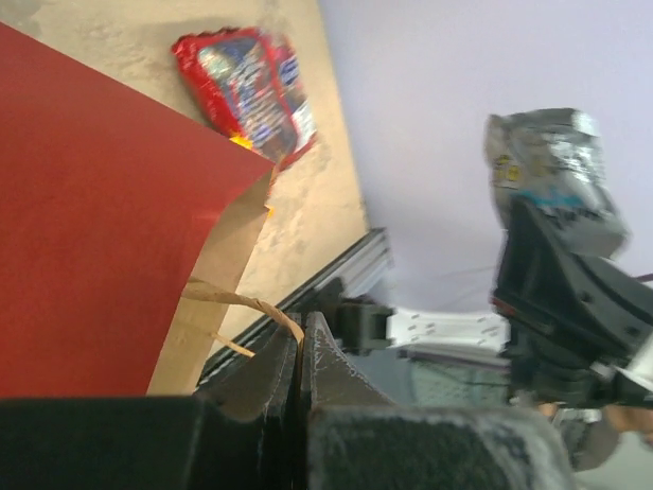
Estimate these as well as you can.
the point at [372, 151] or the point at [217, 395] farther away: point at [372, 151]
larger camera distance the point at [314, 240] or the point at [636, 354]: point at [314, 240]
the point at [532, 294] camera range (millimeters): 300
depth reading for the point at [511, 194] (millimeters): 280
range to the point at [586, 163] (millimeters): 238
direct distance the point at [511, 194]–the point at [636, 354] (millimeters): 133
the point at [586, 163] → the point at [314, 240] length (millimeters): 535
